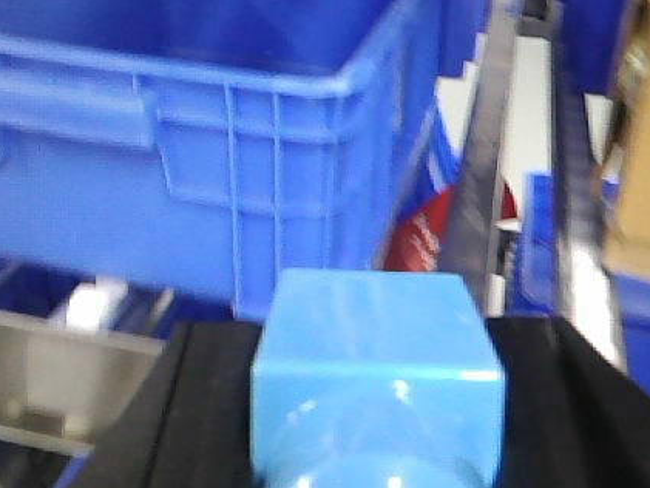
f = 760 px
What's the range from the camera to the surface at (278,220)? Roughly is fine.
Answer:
0.45 m.
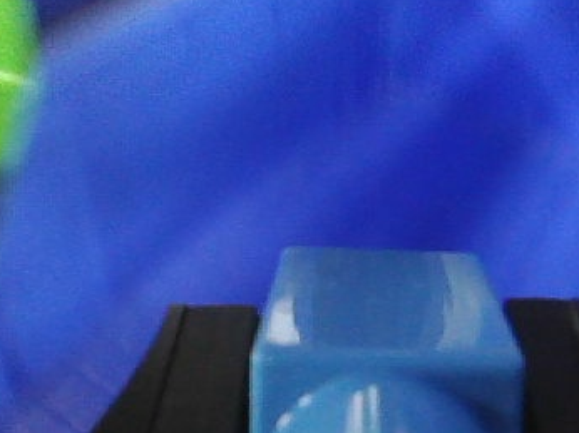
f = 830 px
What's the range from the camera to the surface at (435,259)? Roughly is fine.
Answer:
0.11 m.
